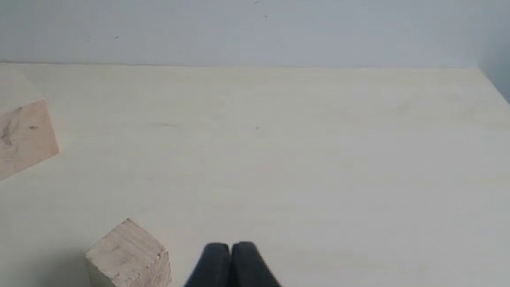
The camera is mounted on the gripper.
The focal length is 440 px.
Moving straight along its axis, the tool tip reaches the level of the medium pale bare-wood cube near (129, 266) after 19.5 cm.
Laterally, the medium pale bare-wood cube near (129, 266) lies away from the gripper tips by 7.5 cm left.
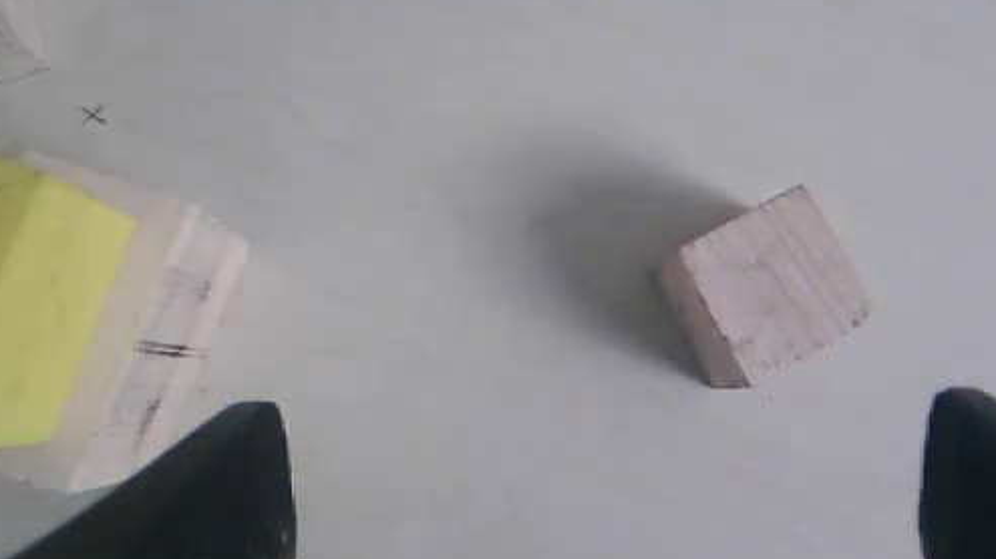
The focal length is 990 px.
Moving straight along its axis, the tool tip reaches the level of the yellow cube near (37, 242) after 9.7 cm.
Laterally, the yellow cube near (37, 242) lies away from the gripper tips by 11.9 cm left.
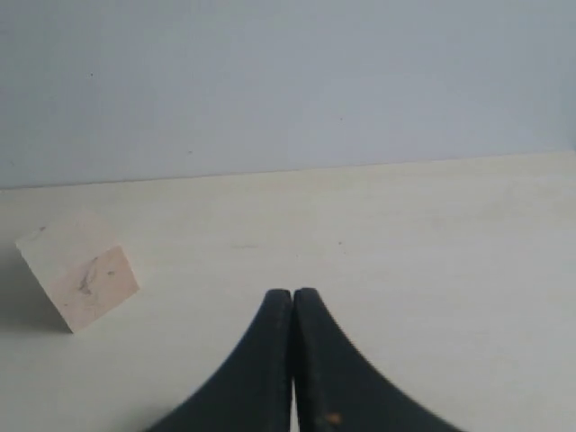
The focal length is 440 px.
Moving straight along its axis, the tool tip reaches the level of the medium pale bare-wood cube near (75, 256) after 29.9 cm.
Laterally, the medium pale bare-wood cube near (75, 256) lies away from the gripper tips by 20.9 cm left.
